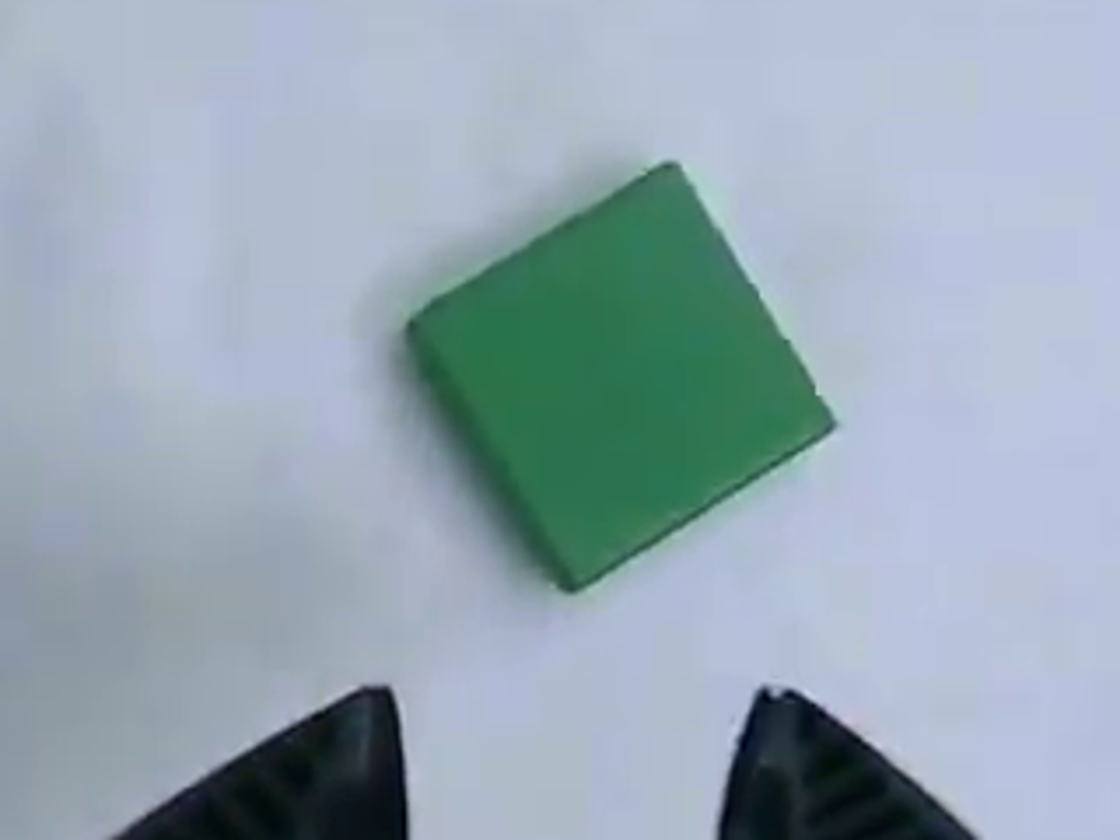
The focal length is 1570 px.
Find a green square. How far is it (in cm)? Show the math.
Pixel: (621, 376)
Opposite edges: (476, 464), (755, 288)
Size in pixels = sqrt((755 - 476)^2 + (464 - 288)^2) = 330 px
True size: about 3.6 cm
Distance from the camera = focal length * true size / size in pixels = 1570 * 3.6 / 330 = 17.1 cm
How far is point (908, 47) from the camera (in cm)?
18.5
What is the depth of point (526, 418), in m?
0.173
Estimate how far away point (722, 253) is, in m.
0.174
